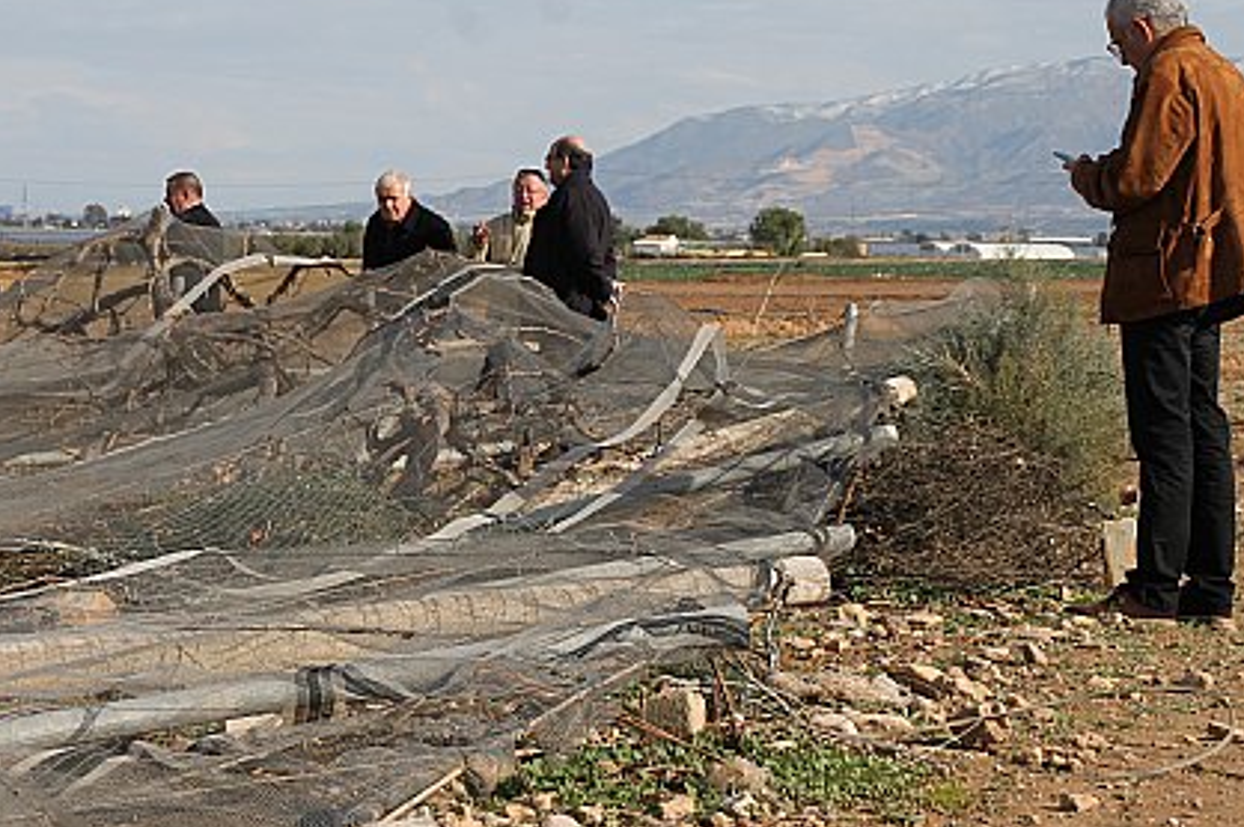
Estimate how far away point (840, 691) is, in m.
7.930
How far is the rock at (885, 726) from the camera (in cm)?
759.0
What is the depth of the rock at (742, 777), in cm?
680.1
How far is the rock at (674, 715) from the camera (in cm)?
727.7
